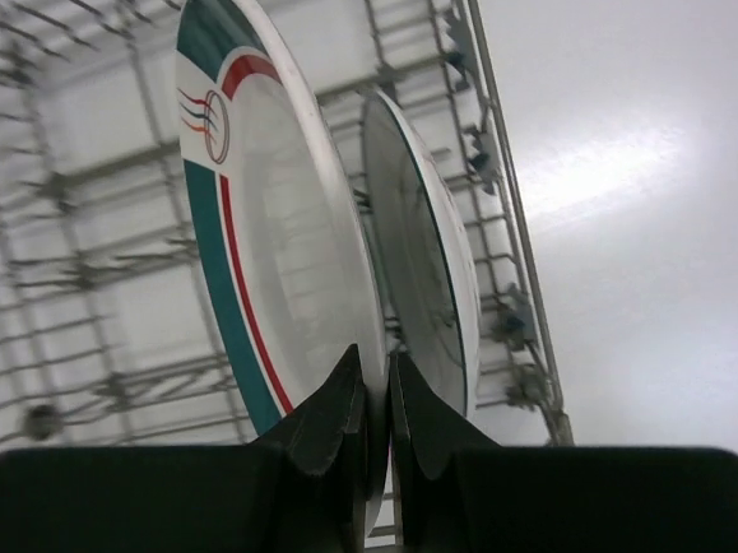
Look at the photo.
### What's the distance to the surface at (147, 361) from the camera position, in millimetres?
482

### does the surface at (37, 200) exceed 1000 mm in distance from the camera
no

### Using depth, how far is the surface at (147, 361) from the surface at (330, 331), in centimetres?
34.4

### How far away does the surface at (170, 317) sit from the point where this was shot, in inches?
18.6

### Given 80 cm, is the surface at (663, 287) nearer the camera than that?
yes

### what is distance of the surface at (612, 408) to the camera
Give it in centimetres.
39.8

